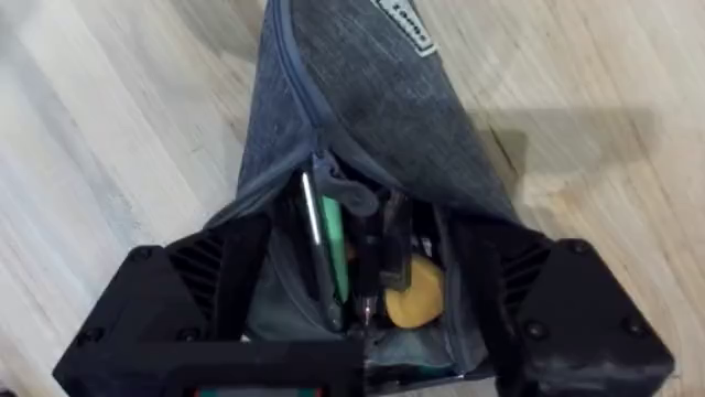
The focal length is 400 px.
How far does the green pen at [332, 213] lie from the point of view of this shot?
Depth: 7.2 inches.

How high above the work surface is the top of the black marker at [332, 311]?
It reaches 3.1 inches.

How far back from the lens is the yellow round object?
It's about 8.7 inches away.

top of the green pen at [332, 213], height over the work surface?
Its top is 2.8 inches up.

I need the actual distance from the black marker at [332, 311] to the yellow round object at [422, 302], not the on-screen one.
It comes to 2.2 inches.

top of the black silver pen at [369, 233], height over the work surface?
It reaches 2.7 inches.

